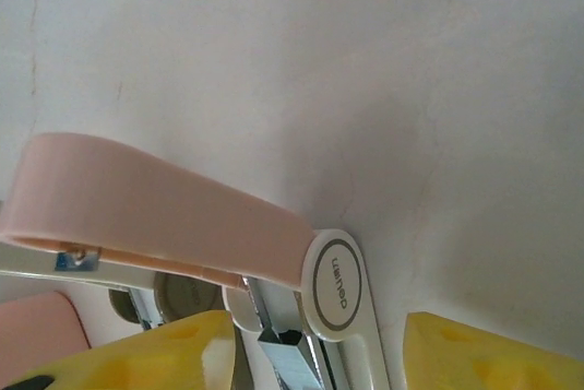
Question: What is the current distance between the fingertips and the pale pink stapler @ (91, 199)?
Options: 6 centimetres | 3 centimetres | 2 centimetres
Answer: 6 centimetres

